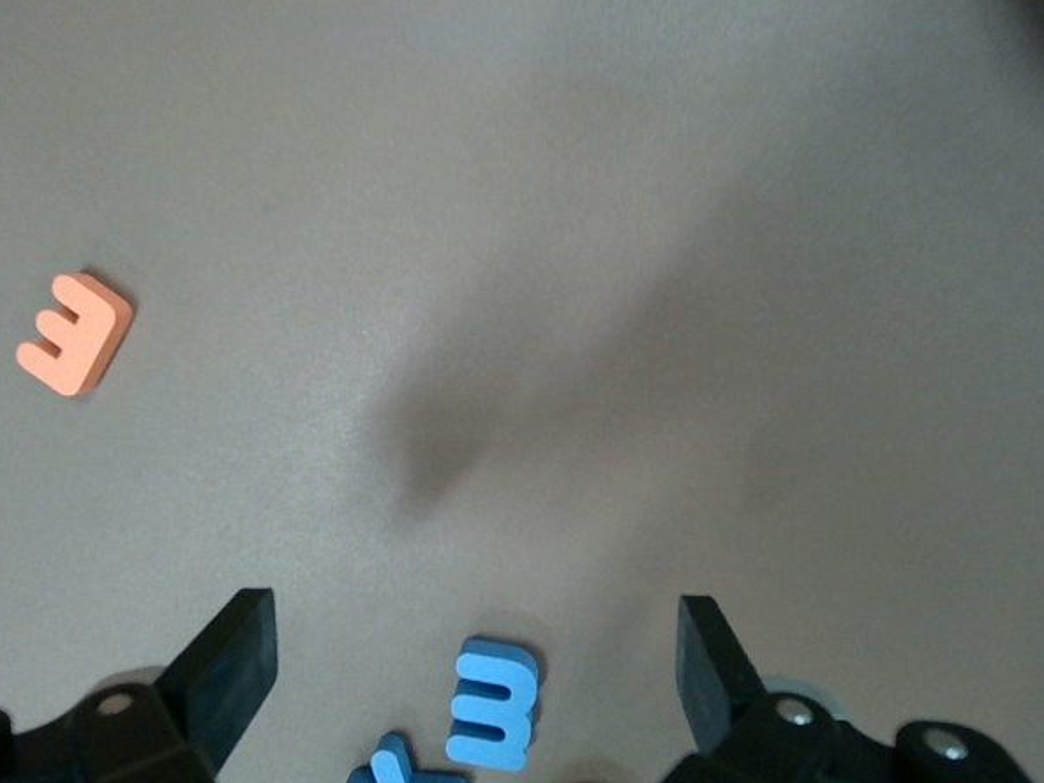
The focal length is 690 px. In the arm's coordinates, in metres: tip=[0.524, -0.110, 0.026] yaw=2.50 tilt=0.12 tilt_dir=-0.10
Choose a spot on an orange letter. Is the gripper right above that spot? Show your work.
Orange letter: at (85, 330)
Where the gripper would land: (496, 568)
Error right in the image ≈ -0.111 m
Error up in the image ≈ 0.070 m
Image right, in the arm's axes = (cos(yaw), sin(yaw)) = (cos(2.50), sin(2.50)) = (-0.801, 0.598)
Image up, in the arm's axes = (-sin(yaw), cos(yaw)) = (-0.598, -0.801)
Move = error right × image right + error up × image up = -0.111 × (-0.801, 0.598) + 0.070 × (-0.598, -0.801) = (0.047, -0.122) m
Goal = tip + move = (0.524, -0.110) + (0.047, -0.122) = (0.571, -0.232) m
Distance to move = √(0.047² + (-0.122)²) = 0.131 m
Lined up (within 0.02 m)? 0.131 ≥ 0.02, so no
